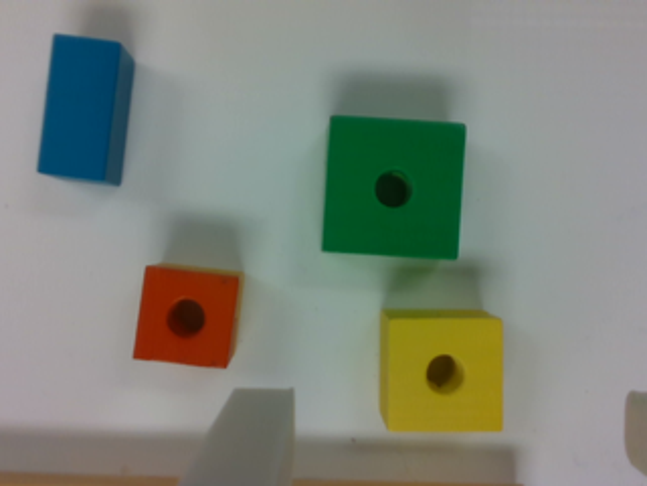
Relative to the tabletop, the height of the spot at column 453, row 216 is 1.2 inches.
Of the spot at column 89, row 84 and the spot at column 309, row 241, the spot at column 309, row 241 is lower.
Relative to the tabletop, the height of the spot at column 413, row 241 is 1.2 inches.
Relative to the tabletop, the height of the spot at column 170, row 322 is 1.0 inches.
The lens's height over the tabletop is 11.5 inches.
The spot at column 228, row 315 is 1.1 inches above the tabletop.
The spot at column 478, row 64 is 0.0 inches above the tabletop.
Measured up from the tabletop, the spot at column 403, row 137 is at 1.2 inches.
